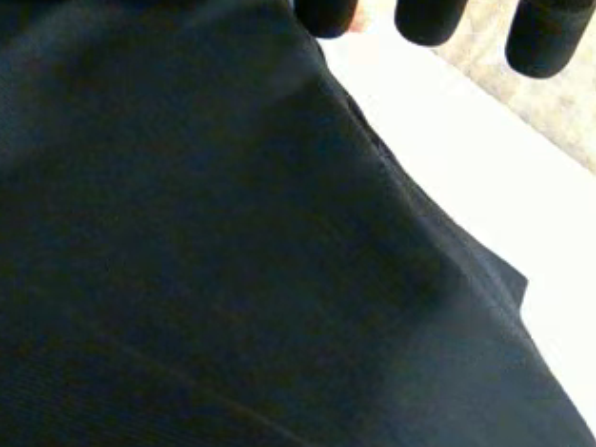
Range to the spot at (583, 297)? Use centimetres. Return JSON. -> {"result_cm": 41.9}
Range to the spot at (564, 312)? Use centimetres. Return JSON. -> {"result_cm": 38.8}
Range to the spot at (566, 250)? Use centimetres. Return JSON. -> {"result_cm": 47.2}
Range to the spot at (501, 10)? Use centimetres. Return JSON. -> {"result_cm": 71.6}
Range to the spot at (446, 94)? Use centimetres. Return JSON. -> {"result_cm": 64.4}
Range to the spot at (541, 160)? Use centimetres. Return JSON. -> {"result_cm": 63.0}
